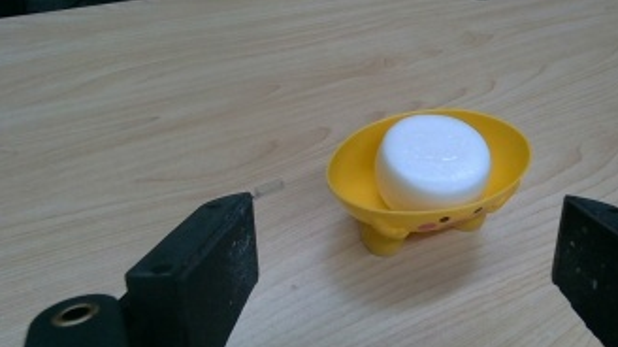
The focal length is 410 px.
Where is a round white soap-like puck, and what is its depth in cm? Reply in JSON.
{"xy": [434, 155], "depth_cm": 22.8}
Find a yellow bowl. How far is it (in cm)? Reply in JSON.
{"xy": [389, 225], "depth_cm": 22.2}
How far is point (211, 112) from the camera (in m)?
0.322
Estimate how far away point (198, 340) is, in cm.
6.9
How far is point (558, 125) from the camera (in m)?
0.349
